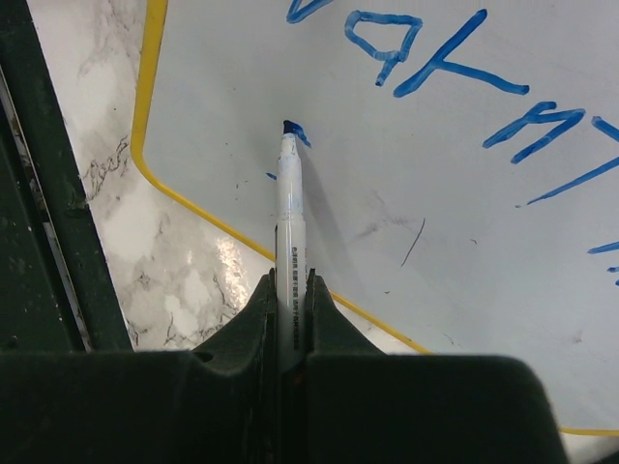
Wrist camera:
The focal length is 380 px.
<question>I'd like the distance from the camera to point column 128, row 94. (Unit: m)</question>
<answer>0.20</answer>
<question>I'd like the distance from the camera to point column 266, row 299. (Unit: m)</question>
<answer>0.11</answer>
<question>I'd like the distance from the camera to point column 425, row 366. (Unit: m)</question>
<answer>0.03</answer>
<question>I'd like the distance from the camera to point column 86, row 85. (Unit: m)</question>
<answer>0.20</answer>
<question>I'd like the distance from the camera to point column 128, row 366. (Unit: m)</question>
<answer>0.03</answer>
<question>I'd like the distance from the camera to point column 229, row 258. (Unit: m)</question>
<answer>0.22</answer>
